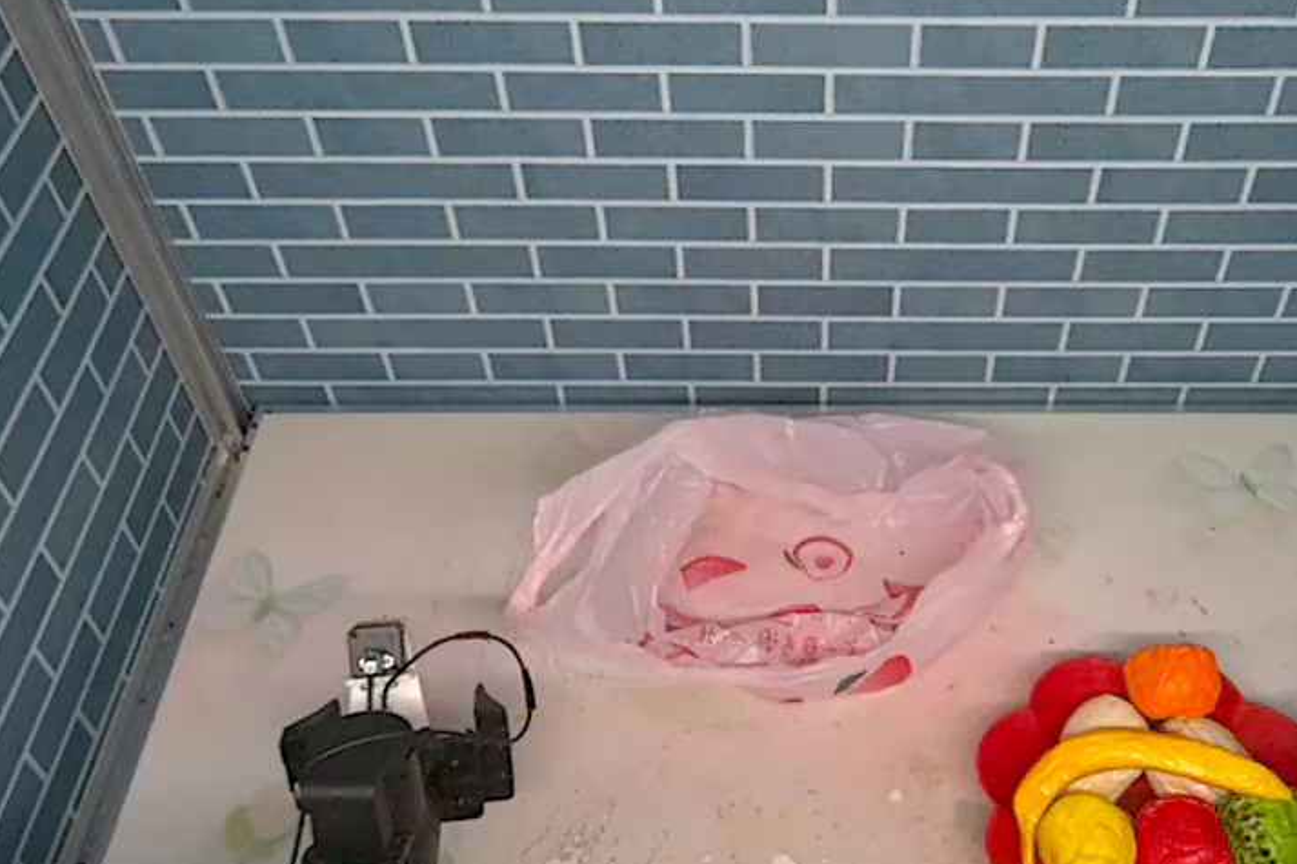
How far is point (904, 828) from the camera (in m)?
0.98
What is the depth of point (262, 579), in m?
1.12
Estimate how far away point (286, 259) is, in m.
1.14
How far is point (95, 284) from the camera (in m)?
1.06
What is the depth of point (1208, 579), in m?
1.14
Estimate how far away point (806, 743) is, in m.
1.02
